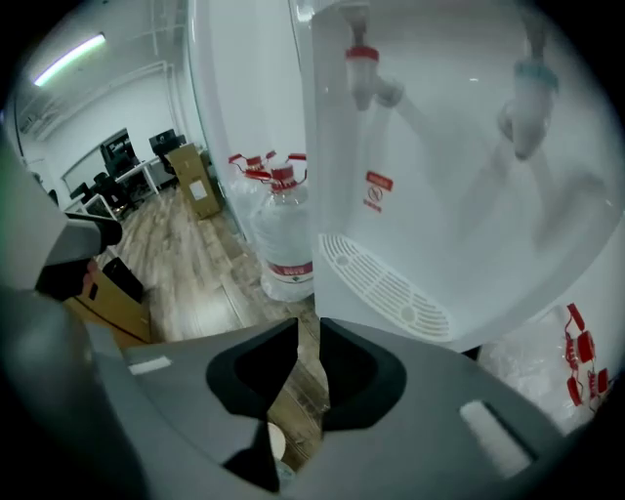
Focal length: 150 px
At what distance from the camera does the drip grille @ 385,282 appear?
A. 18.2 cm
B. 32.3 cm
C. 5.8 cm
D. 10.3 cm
A
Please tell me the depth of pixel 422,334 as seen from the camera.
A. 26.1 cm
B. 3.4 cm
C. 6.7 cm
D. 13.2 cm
D
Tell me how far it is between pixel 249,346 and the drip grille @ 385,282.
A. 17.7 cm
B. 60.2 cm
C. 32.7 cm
A
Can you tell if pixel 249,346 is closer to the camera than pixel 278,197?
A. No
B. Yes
B
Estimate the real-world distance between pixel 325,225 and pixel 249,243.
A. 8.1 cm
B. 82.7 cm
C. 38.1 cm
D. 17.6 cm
B
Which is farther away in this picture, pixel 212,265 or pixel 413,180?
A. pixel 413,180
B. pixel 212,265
B
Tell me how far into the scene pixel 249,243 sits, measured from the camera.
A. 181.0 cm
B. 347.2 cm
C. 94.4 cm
C
